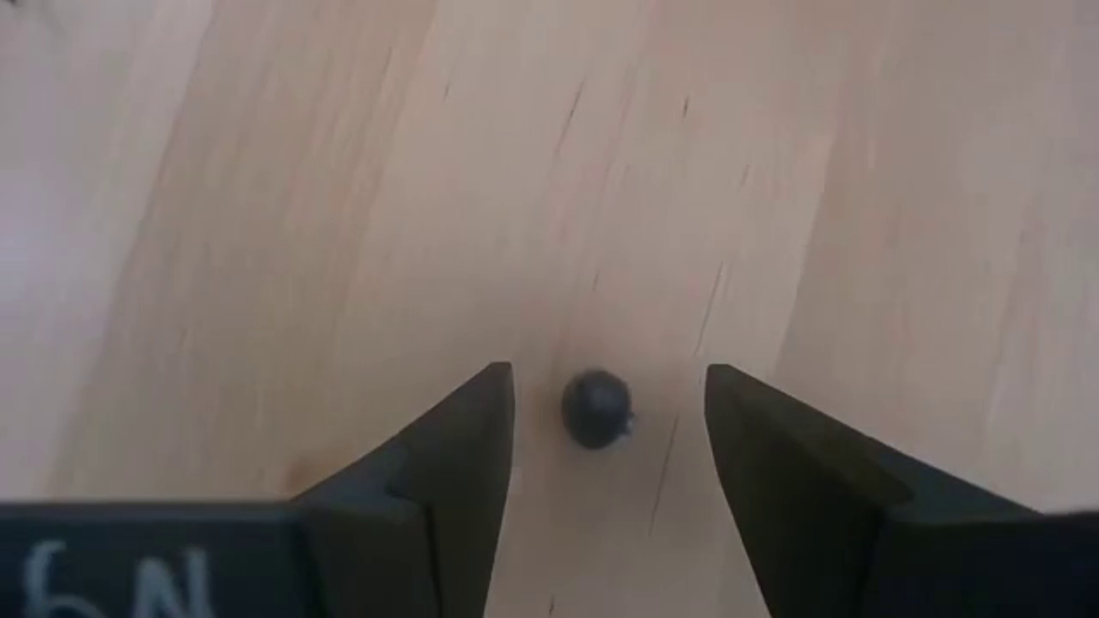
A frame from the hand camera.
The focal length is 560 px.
Jaw opening for the dark berry? Use cm.
Roughly 1.4 centimeters

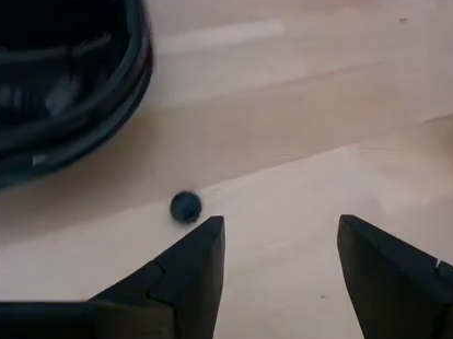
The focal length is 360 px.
Jaw opening for the small dark berry? Use cm.
Roughly 1.5 centimeters

